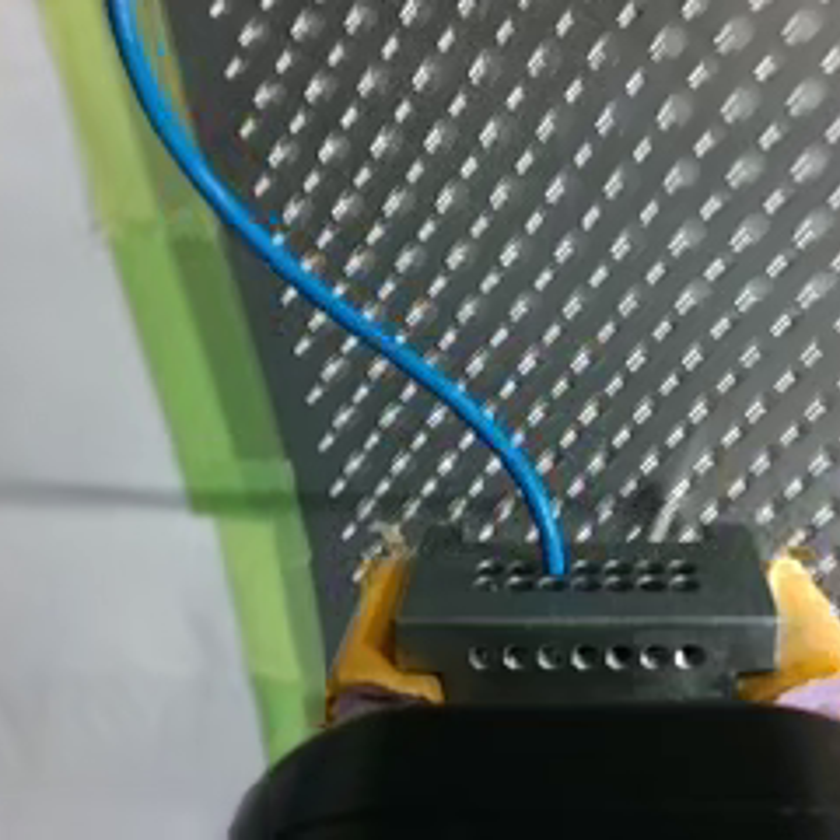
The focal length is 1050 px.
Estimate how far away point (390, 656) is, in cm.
11.5
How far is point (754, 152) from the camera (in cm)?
32.8
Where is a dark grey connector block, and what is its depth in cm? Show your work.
Position in the image: (582, 635)
Endpoints: (396, 621), (774, 611)
Span in pixels = sqrt((774 - 396)^2 + (621 - 611)^2) = 378 px
Physical span: about 4.0 cm
Distance = focal length * physical span / span in pixels = 1050 * 4.0 / 378 = 11.1 cm
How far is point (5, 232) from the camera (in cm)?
41.7
